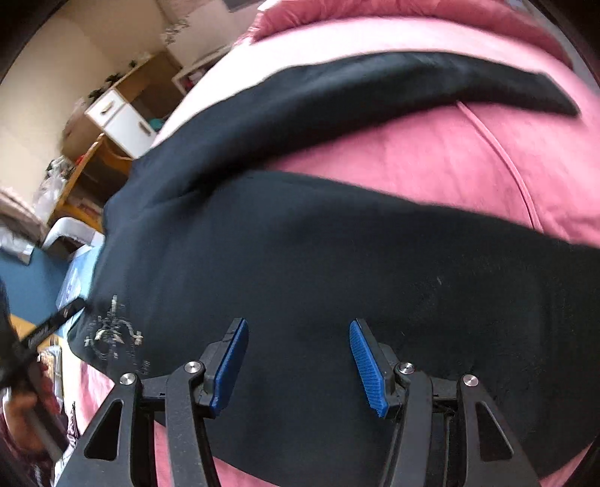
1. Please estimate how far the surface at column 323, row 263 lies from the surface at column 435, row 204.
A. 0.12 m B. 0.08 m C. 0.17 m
B
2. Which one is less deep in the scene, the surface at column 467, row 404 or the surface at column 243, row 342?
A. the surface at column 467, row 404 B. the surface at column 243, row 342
A
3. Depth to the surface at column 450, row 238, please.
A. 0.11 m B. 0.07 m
A
